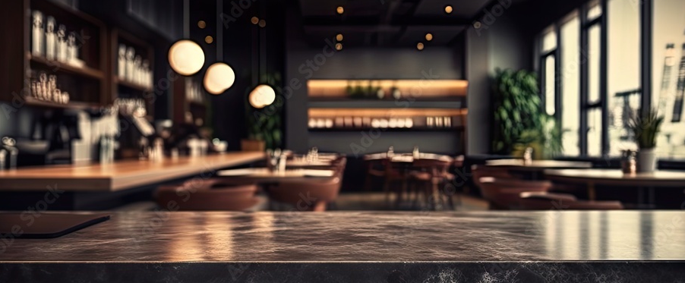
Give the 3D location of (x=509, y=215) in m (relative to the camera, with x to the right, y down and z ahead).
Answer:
(0.38, 0.17, 1.24)

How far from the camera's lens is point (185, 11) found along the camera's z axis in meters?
5.22

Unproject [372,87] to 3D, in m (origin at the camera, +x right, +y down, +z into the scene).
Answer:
(0.60, -1.07, 10.67)

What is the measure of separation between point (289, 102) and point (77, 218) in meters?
9.38

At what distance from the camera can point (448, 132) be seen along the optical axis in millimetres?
10869

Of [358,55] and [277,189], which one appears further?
[358,55]

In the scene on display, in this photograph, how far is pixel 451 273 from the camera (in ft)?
2.47

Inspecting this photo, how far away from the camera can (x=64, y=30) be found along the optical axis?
5.06 m

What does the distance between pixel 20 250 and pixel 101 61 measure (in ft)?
17.1

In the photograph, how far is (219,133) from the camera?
10996mm

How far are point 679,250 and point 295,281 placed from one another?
0.58 meters

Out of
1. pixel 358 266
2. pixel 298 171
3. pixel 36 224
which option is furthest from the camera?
pixel 298 171

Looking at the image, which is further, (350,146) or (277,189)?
(350,146)

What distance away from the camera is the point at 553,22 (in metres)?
9.63

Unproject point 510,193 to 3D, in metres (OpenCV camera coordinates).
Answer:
(1.02, 0.32, 3.27)

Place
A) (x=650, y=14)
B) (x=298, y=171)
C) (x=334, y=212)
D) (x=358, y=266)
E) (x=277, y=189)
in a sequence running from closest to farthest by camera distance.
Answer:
(x=358, y=266), (x=334, y=212), (x=277, y=189), (x=298, y=171), (x=650, y=14)

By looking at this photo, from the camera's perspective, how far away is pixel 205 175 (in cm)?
554

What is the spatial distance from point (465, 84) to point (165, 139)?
611 centimetres

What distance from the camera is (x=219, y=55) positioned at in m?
10.7

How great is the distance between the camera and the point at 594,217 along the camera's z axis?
1.19 meters

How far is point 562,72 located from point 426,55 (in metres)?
2.53

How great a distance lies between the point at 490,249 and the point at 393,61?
9.95 meters
